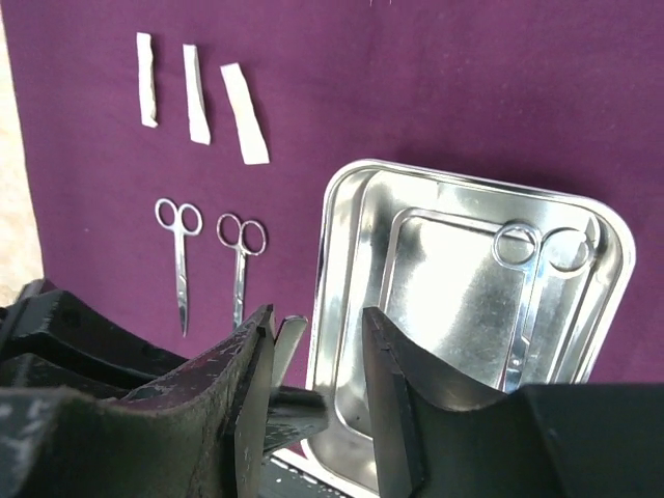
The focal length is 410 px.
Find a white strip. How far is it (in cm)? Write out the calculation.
Pixel: (252, 142)
Opposite edges: (232, 64), (257, 164)
Size in the image = sqrt((257 - 232)^2 + (164 - 64)^2) = 103 px
Physical size: about 7.1 cm
Depth = focal length * physical size / size in the image = 410 * 7.1 / 103 = 28.3 cm
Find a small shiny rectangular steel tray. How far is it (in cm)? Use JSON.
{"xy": [475, 264], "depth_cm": 25.9}
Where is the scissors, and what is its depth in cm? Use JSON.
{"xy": [176, 227], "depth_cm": 36.4}
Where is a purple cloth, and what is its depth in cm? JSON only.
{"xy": [529, 92], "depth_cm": 21.9}
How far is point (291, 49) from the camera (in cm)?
27.0
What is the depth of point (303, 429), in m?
0.179
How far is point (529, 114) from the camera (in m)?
0.221
